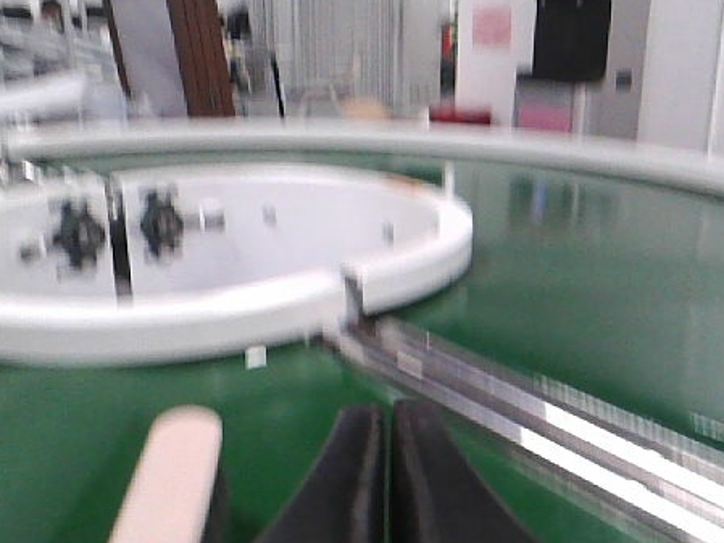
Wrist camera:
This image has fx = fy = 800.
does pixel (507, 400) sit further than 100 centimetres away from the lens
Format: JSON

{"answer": false}

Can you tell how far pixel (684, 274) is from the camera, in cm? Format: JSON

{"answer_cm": 85.1}

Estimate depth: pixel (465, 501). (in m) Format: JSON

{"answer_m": 0.087}

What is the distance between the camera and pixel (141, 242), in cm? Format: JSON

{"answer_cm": 112.7}

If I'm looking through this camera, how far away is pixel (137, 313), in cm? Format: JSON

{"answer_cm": 63.1}

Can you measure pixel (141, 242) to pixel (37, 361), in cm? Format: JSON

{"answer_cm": 51.3}

